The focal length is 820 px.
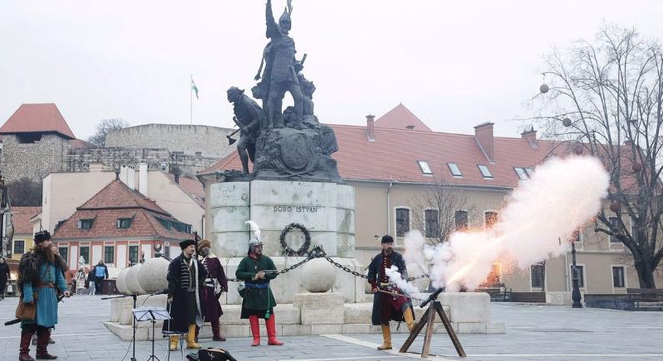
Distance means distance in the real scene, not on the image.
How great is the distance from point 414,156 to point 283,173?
38556mm

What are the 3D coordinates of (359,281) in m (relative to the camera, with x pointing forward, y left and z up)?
(17.81, -0.60, -2.19)

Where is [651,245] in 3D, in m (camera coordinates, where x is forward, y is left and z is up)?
(35.50, -13.91, -2.82)

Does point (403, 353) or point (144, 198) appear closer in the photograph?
point (403, 353)

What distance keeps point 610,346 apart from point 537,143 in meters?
49.8

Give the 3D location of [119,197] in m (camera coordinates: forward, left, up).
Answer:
(64.93, 16.82, -1.35)

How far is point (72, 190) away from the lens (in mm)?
73736

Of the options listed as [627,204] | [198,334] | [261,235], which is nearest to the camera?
[198,334]

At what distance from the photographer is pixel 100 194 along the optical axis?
65363 millimetres

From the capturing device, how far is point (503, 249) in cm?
1301

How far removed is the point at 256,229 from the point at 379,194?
125 feet

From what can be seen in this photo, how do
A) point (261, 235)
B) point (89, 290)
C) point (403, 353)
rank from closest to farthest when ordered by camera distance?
1. point (403, 353)
2. point (261, 235)
3. point (89, 290)

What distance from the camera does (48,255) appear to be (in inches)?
468

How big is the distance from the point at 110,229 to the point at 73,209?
38.6 ft

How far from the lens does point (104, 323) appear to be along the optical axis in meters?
17.8

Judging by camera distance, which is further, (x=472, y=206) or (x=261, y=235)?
(x=472, y=206)

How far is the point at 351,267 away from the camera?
1749 centimetres

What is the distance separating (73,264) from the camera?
62.3m

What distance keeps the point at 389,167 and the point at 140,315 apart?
44.3m

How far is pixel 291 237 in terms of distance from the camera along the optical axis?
17605 millimetres

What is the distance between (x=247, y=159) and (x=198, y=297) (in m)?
6.64

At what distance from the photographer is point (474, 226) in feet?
171

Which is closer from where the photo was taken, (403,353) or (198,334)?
(403,353)
